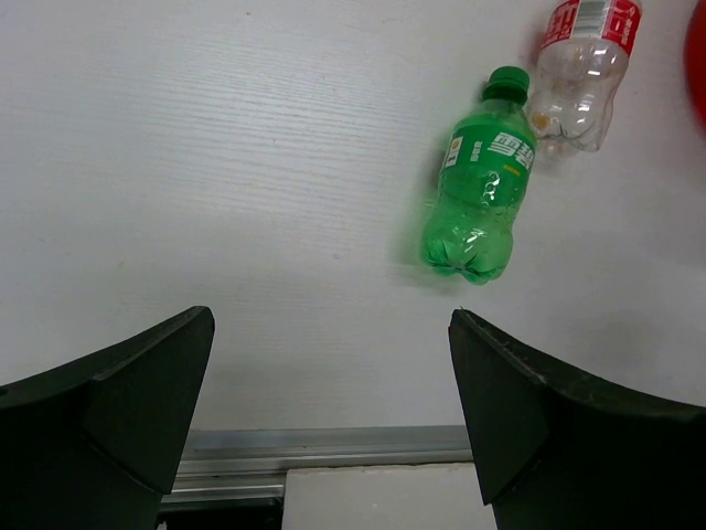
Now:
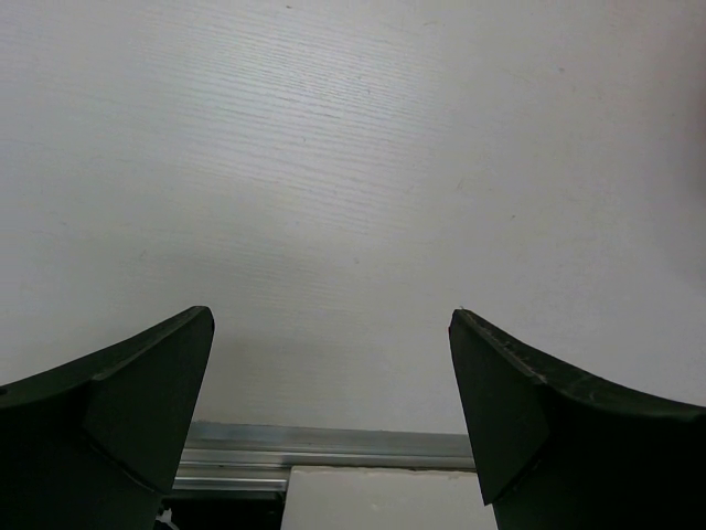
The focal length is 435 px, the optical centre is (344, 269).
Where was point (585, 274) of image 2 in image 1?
[565, 254]
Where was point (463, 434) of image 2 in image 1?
[462, 428]
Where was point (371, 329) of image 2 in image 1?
[356, 324]
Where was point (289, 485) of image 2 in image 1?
[286, 489]
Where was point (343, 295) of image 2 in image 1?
[326, 292]
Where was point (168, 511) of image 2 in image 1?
[163, 524]
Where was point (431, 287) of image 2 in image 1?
[413, 278]
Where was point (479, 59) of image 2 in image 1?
[439, 51]
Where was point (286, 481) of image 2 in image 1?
[283, 486]
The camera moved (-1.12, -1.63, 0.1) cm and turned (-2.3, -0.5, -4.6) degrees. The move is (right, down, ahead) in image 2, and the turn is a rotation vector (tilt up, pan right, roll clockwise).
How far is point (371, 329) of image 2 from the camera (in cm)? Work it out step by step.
In image 1: (356, 324)
Lens distortion: small
With the camera's turn undone = (356, 324) rotated by (2.3, 0.5, 4.6) degrees = (356, 307)
Parallax in y = 307 − 329 = -22 px
Pixels from centre = 307 − 269 = 38 px
Depth = (focal length × move down − pixels from centre × move ahead) / parallax = (435 × (-1.63) − 38 × 0.1) / (-22) = (-709.05 − 3.8) / (-22) = -712.85 / (-22) = 32.4 cm
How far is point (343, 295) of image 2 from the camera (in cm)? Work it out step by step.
In image 1: (326, 292)
Lens distortion: small
With the camera's turn undone = (326, 292) rotated by (2.3, 0.5, 4.6) degrees = (329, 273)
Parallax in y = 273 − 295 = -22 px
Pixels from centre = 273 − 269 = 4 px
Depth = (focal length × move down − pixels from centre × move ahead) / parallax = (435 × (-1.63) − 4 × 0.1) / (-22) = (-709.05 − 0.4) / (-22) = -709.45 / (-22) = 32.2 cm
